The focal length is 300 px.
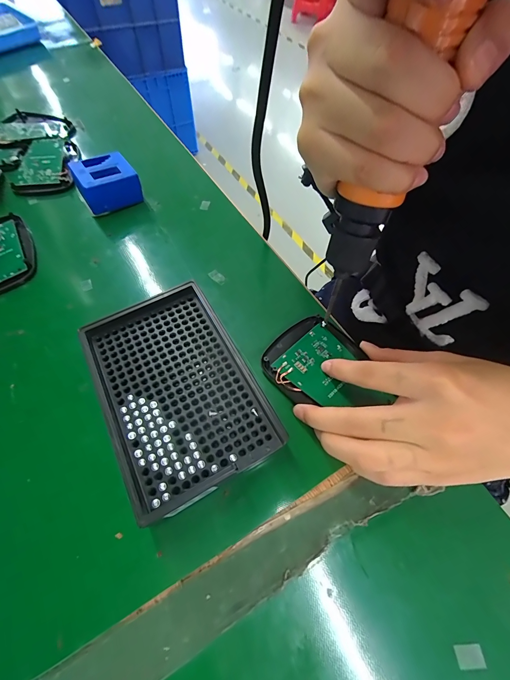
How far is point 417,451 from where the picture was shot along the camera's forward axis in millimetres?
154

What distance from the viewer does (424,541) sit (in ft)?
0.542

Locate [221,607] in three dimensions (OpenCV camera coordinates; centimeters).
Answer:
(-1.7, 13.6, 15.4)

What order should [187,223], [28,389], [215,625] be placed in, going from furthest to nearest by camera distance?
1. [187,223]
2. [28,389]
3. [215,625]

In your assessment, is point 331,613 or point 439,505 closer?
point 331,613

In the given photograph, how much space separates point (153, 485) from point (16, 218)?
30.2cm

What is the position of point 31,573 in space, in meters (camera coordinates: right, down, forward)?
(-0.121, 0.127, 0.165)

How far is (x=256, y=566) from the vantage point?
162mm

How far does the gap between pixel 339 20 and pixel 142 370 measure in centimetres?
20.4

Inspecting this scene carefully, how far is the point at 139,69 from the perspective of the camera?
4.084 ft

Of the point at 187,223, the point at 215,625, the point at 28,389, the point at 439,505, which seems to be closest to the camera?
the point at 215,625

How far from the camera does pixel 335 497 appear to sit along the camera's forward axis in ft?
0.587

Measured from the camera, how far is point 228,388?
0.198 metres

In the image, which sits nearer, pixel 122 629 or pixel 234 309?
pixel 122 629

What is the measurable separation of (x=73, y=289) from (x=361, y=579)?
28.7 cm

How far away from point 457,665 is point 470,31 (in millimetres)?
266

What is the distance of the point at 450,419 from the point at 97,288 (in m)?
0.271

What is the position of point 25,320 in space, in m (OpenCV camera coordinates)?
(-0.185, -0.016, 0.245)

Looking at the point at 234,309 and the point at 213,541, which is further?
the point at 234,309

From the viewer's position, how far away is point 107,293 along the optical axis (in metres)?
0.258

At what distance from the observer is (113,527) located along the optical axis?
17.4 centimetres

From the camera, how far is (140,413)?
0.192m

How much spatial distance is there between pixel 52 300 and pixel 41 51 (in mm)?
580
